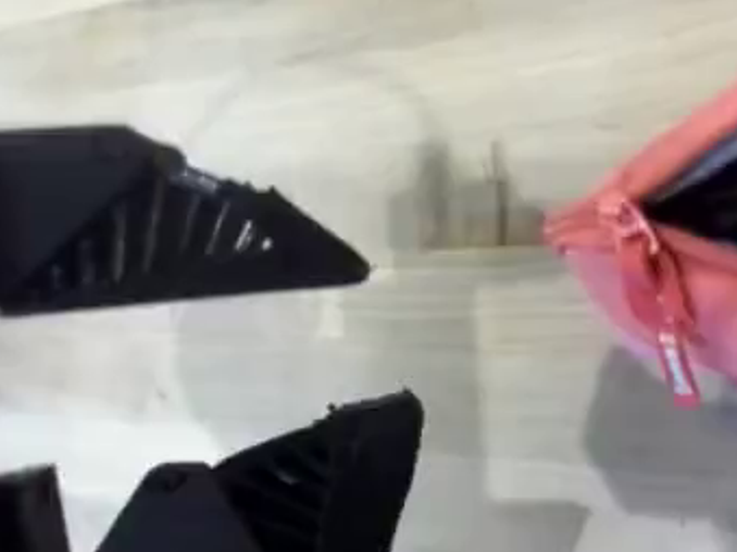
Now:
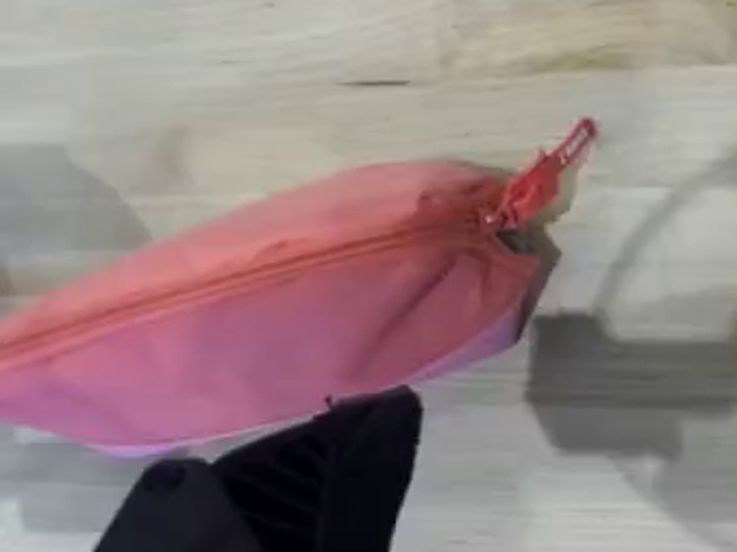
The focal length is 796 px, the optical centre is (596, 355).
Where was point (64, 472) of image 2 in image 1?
[576, 451]
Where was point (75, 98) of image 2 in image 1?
[637, 10]
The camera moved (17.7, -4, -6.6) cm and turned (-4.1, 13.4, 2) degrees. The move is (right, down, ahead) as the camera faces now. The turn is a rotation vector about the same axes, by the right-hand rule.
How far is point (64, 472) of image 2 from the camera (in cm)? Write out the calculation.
Match in image 1: (576, 451)
Lens distortion: small
Without the rotation = (576, 451) rotated by (4.1, -13.4, -2) degrees = (388, 400)
Shift in x = 388 − 64 = 324 px
Pixels from centre = 388 − 596 = -208 px
Depth = (focal length × move right − pixels from centre × move ahead) ÷ shift = (796 × 17.7 − (-208) × (-6.6)) ÷ 324 = (14089.2 − 1372.8) ÷ 324 = 12716.4 ÷ 324 = 39.2 cm
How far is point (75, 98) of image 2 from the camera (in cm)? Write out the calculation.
Match in image 1: (637, 10)
Lens distortion: small
Without the rotation = (637, 10) rotated by (4.1, -13.4, -2) degrees = (433, -65)
Shift in x = 433 − 75 = 358 px
Pixels from centre = 433 − 596 = -163 px
Depth = (focal length × move right − pixels from centre × move ahead) ÷ shift = (796 × 17.7 − (-163) × (-6.6)) ÷ 358 = (14089.2 − 1075.8) ÷ 358 = 13013.4 ÷ 358 = 36.4 cm
